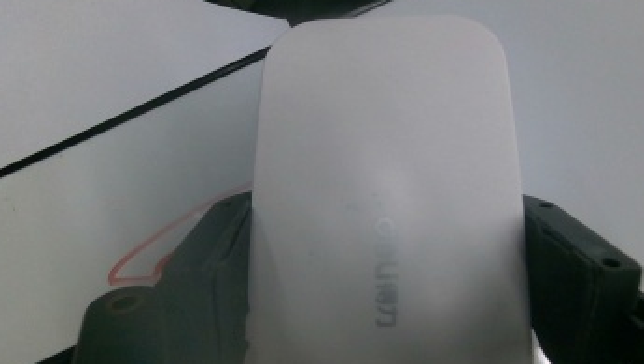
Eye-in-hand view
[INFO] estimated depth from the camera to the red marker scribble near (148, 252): 12.7 centimeters
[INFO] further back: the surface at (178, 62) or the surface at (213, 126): the surface at (178, 62)
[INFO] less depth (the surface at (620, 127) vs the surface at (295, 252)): the surface at (295, 252)
